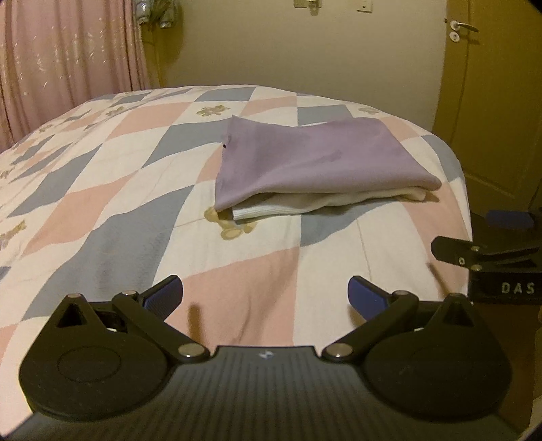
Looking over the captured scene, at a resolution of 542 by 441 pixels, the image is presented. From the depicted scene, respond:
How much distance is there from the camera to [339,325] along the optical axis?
17.1cm

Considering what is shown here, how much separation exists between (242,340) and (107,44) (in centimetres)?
213.4

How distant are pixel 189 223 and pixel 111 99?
3.781 feet

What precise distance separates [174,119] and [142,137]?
0.308 ft

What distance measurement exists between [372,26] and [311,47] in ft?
1.39

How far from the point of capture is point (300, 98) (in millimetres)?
644

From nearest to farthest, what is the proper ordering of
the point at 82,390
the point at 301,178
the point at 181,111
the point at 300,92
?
the point at 82,390, the point at 301,178, the point at 181,111, the point at 300,92

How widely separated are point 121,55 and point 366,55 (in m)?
1.75

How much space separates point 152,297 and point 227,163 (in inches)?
8.05

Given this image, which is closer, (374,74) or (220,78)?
(374,74)

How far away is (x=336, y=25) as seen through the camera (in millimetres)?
1143

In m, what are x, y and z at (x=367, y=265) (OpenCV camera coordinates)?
(0.085, 0.040, 0.196)

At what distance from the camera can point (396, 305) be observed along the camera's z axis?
8.2 cm

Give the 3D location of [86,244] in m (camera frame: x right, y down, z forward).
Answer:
(-0.201, 0.030, 0.229)

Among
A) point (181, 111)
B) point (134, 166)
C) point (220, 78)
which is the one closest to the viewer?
point (134, 166)

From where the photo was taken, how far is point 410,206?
0.838ft

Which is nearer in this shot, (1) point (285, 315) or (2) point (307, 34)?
(1) point (285, 315)

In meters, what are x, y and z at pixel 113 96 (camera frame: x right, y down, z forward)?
(-0.786, -0.620, 1.011)

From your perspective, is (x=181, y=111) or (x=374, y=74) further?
(x=374, y=74)

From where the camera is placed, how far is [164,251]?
211mm

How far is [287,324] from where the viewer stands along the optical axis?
175mm

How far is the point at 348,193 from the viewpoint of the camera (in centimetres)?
26.0

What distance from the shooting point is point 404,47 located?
3.344 ft
